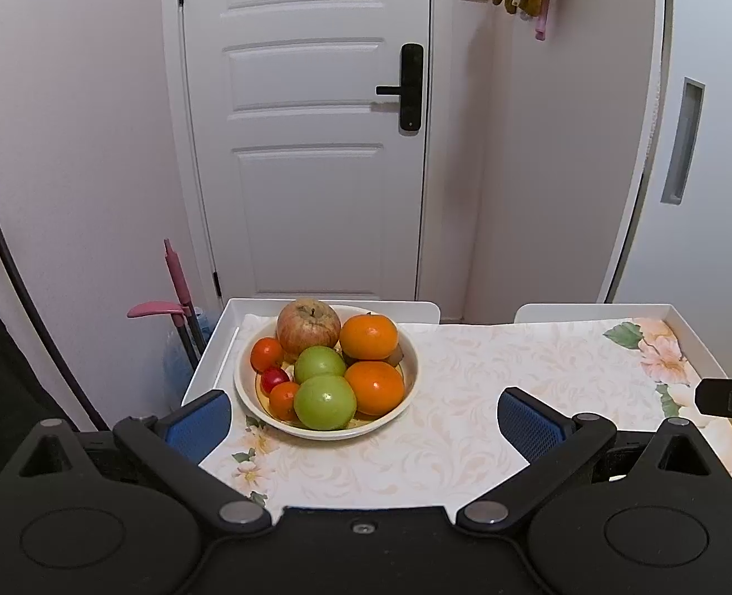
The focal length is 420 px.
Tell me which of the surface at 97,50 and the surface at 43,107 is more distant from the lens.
The surface at 97,50.
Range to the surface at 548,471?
2.8 in.
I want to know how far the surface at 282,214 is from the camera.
54.4 in.
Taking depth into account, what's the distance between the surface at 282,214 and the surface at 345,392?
43.9 in.
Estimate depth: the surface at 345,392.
14.3 in.
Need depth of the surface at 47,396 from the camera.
20.7 in.
